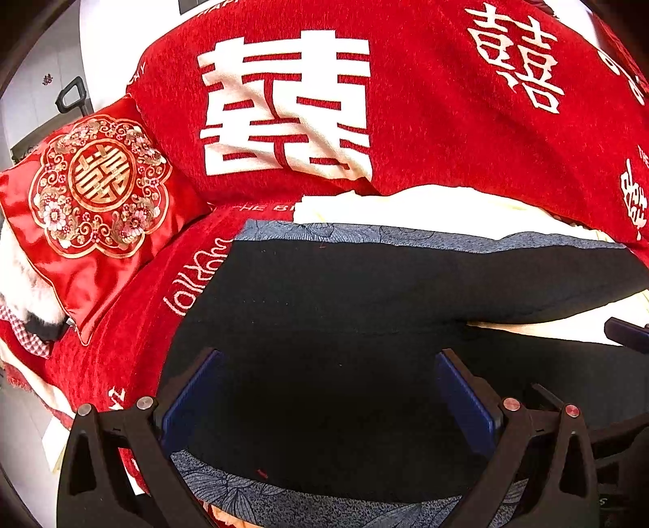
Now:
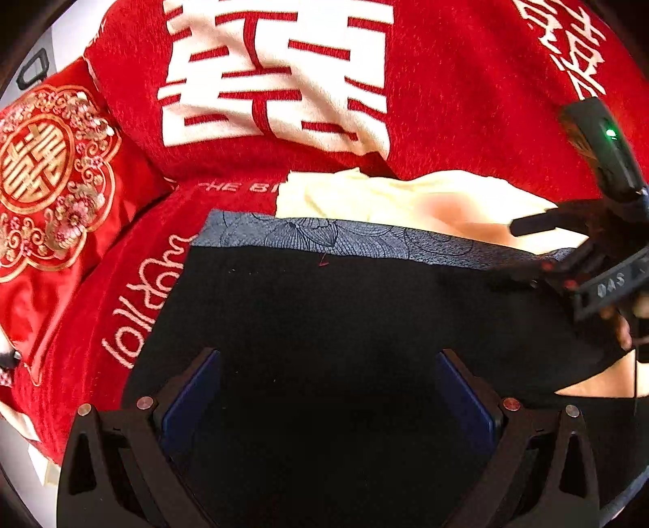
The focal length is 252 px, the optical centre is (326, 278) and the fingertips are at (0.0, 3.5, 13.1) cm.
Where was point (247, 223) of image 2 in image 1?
[273, 226]
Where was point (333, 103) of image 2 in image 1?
[330, 143]
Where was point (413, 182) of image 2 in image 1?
[394, 196]
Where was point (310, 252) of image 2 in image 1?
[314, 242]
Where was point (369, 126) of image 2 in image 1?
[356, 158]
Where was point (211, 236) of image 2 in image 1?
[248, 234]
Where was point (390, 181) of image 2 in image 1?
[377, 197]
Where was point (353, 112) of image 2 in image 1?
[344, 149]
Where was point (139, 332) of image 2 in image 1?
[192, 295]
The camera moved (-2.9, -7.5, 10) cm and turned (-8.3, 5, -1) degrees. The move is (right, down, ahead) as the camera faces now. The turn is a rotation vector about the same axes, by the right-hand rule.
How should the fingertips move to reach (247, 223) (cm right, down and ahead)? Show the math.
In image 1: (273, 226)
Lens distortion: small
With the camera's turn undone = (273, 226) rotated by (8.3, -5, 1) degrees = (248, 184)
Parallax in y = 184 - 223 = -39 px
Pixels from centre = 184 - 278 = -94 px
Depth = (focal length × move down - pixels from centre × move ahead) / parallax = (252 × (-7.5) - (-94) × 10) / (-39) = (-1890 - (-940)) / (-39) = -950 / (-39) = 24.4 cm
Right of the camera ≈ -8.1 cm
Down from the camera ≈ -5.6 cm
Offset = (right, down, depth) - fingertips = (-8.1, -5.6, 24.4) - (0.0, 3.5, 13.1) = (-8.1, -9.1, 11.3) cm
Is that point where the fingertips would close? no
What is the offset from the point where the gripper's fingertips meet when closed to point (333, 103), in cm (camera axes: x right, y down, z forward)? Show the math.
In image 1: (330, 143)
Lens distortion: large, but it mostly cancels out here
With the camera's turn undone = (330, 143) rotated by (8.3, -5, 1) degrees = (310, 91)
Parallax in x = 310 - 333 = -23 px
Pixels from centre = 310 - 326 = -16 px
Depth = (focal length × move right - pixels from centre × move ahead) / parallax = (252 × (-2.9) - (-16) × 10) / (-23) = (-730.8 - (-160)) / (-23) = -570.8 / (-23) = 24.8 cm
Right of the camera ≈ 0.8 cm
Down from the camera ≈ -20.8 cm
Offset = (right, down, depth) - fingertips = (0.8, -20.8, 24.8) - (0.0, 3.5, 13.1) = (0.8, -24.3, 11.7) cm
Is that point where the fingertips would close? no
